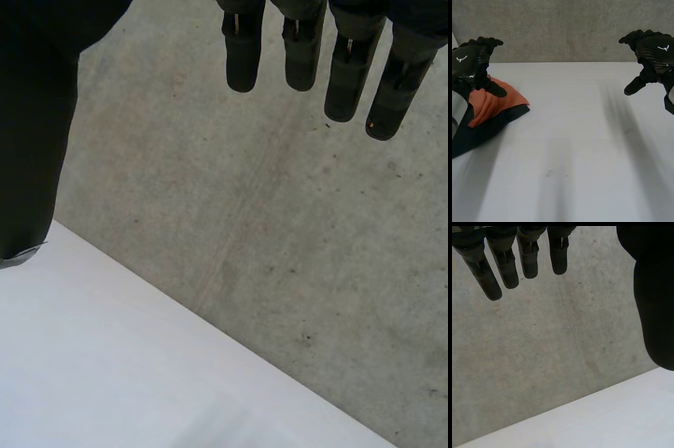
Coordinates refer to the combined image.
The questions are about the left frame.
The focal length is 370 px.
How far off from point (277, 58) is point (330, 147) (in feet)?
0.661

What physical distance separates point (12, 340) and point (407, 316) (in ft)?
1.830

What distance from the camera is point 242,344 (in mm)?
689

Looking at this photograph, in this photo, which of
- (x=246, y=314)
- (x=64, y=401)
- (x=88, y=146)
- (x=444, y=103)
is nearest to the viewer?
(x=64, y=401)

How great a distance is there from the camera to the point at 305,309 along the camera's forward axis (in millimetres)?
647

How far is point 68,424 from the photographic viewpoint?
34.3 centimetres

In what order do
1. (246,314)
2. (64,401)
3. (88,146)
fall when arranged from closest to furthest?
(64,401), (246,314), (88,146)

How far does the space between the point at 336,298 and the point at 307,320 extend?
0.064 metres

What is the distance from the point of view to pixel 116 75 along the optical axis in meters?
0.834

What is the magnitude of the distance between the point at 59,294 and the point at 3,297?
0.085m

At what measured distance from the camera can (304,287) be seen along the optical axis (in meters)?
0.649

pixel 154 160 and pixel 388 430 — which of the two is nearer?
pixel 388 430

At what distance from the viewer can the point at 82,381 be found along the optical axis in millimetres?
403

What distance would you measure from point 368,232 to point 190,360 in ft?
1.153

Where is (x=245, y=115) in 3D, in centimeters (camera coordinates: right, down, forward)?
(4.2, -20.9, 70.5)

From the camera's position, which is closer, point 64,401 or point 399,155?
point 64,401

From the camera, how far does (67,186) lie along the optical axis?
87.8 centimetres

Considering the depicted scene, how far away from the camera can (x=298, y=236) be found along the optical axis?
657 mm

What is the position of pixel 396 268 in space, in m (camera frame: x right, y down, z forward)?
(0.279, 0.072, 0.591)

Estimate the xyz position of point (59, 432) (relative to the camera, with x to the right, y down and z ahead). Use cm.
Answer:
(-14.8, 18.7, 33.0)

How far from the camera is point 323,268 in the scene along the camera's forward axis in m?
0.638

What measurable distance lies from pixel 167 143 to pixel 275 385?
507 mm

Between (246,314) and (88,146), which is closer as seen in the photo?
(246,314)
